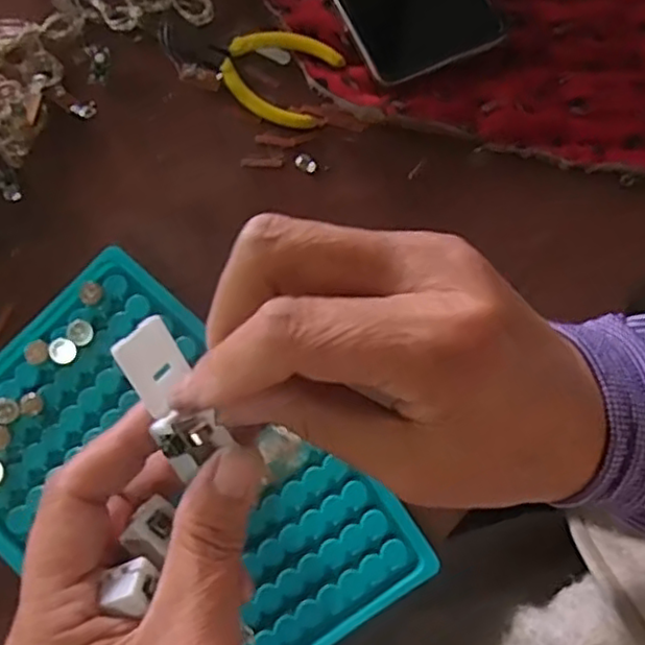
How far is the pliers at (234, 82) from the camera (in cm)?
37.8
